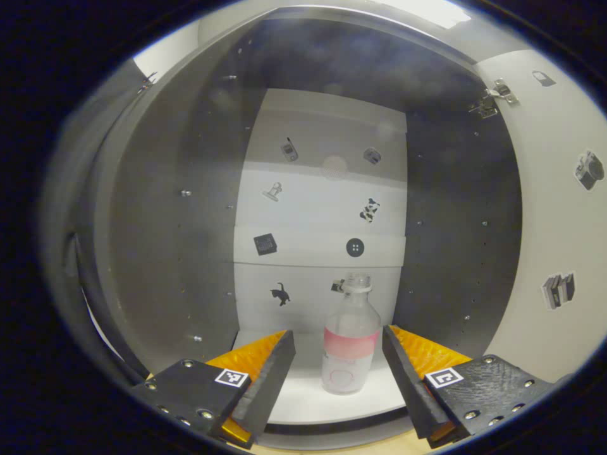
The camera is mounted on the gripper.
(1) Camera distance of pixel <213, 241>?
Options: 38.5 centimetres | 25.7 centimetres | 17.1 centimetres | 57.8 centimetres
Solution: 25.7 centimetres
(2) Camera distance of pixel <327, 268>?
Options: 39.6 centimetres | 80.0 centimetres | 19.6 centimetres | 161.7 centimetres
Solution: 39.6 centimetres
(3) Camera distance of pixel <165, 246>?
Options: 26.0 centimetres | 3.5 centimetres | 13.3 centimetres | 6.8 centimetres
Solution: 13.3 centimetres
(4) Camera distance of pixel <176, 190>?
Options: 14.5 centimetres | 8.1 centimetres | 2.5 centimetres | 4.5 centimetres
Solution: 14.5 centimetres
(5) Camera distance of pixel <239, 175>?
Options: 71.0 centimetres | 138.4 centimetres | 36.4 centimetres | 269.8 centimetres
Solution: 36.4 centimetres
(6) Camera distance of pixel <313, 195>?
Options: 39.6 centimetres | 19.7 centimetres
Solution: 39.6 centimetres
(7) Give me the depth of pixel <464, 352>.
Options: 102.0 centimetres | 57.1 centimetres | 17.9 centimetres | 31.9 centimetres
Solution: 17.9 centimetres
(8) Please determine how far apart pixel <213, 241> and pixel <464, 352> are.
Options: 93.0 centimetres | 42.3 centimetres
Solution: 42.3 centimetres
